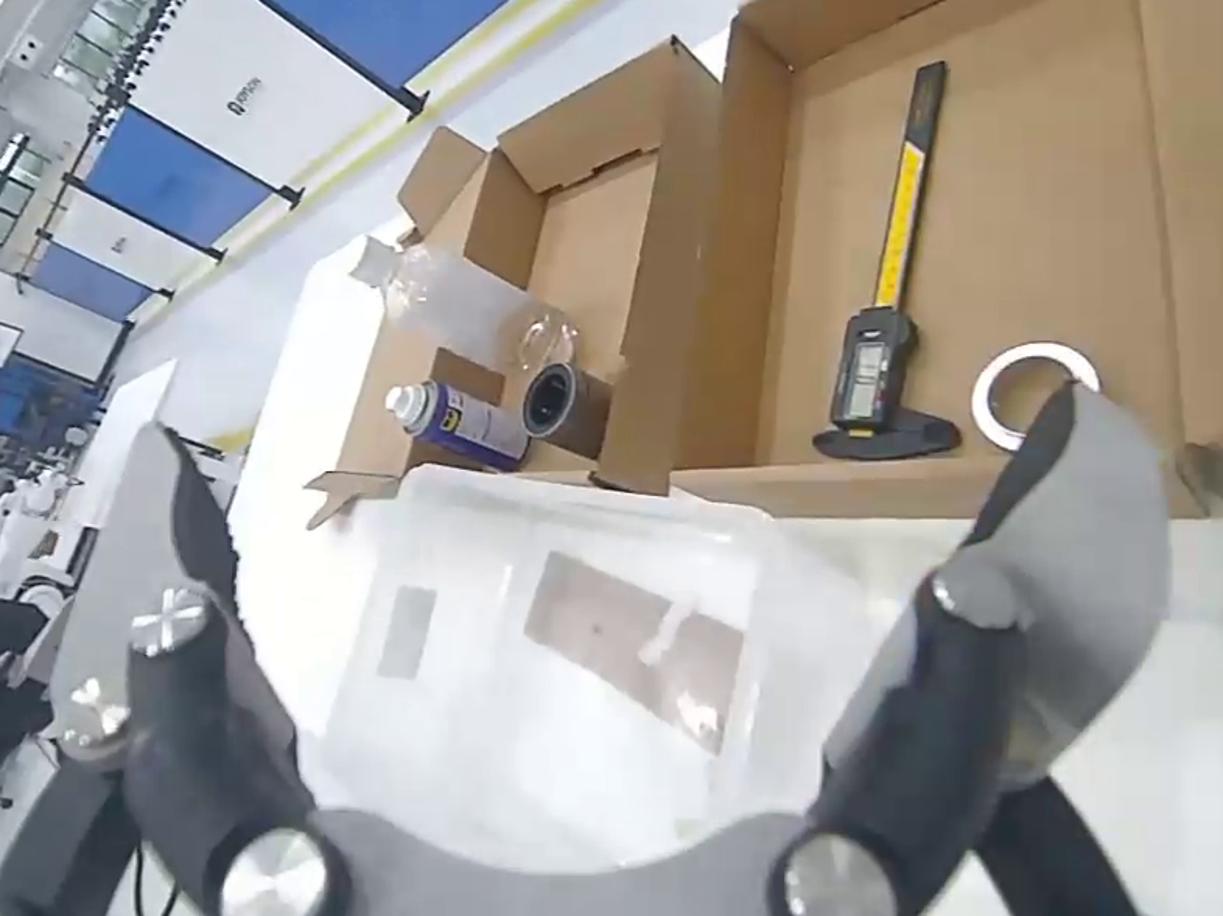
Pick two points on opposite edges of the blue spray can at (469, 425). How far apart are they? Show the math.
True span ~ 10.9 cm
Opposite edges: (390, 394), (526, 448)
Apparent span = sqrt((526 - 390)**2 + (448 - 394)**2) = 146 px
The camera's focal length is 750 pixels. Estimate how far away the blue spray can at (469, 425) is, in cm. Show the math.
Depth = focal length * true span / apparent span = 750 * 10.9 / 146 = 56.0 cm
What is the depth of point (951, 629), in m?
0.075
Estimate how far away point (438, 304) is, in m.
0.499
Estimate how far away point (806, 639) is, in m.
0.326
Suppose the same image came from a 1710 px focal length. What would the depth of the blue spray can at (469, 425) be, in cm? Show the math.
Depth = focal length * true span / apparent span = 1710 * 10.9 / 146 = 127.7 cm
